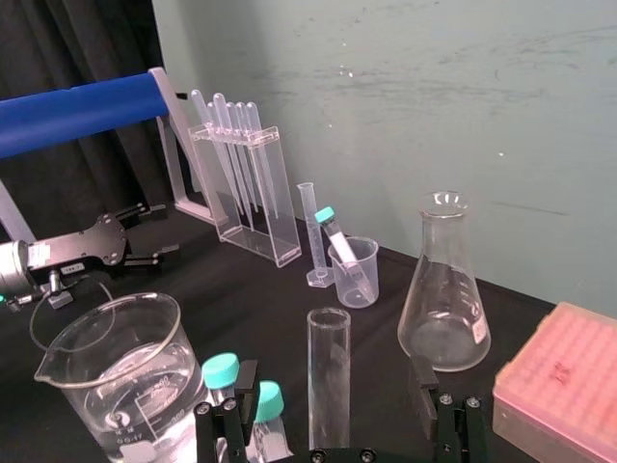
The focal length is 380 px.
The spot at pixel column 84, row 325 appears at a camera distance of 281 mm.
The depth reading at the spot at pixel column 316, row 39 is 807 mm.
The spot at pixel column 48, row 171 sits 1024 mm from the camera.
